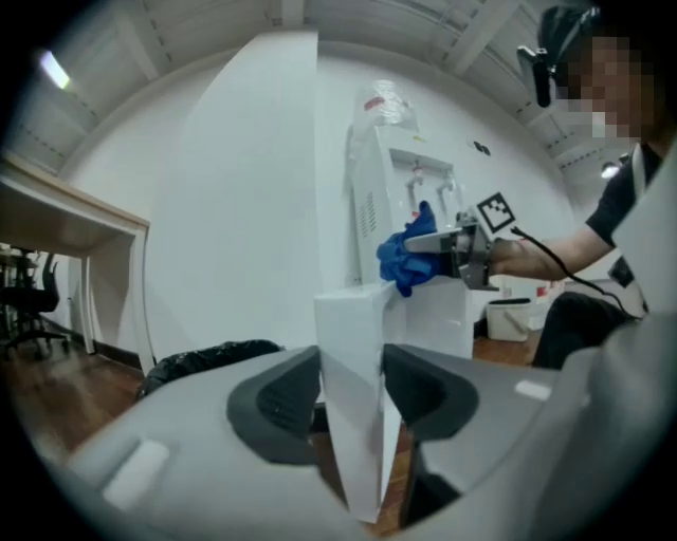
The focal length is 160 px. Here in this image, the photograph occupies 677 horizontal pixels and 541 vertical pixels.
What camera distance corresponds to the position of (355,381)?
8.6cm

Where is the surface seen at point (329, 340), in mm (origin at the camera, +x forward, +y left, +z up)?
(94, 8, -44)

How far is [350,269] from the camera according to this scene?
1.929 feet

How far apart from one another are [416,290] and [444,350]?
23.0 cm

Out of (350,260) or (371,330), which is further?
(350,260)

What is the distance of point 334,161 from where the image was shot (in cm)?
62.6

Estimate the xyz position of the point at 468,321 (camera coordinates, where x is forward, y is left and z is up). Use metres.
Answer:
(0.425, -0.402, -0.168)

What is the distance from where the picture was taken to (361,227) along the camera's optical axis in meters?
0.551

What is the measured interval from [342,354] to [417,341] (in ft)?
1.307

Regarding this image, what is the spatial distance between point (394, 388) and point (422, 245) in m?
0.218

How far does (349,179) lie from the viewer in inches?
24.76

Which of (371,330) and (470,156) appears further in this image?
(470,156)

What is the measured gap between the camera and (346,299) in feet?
0.303

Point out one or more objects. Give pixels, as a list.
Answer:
- tall water dispenser [398,210]

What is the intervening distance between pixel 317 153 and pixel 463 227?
2.208 ft

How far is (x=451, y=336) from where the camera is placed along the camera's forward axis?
1.370 feet

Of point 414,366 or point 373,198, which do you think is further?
point 373,198

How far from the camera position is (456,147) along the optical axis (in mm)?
806
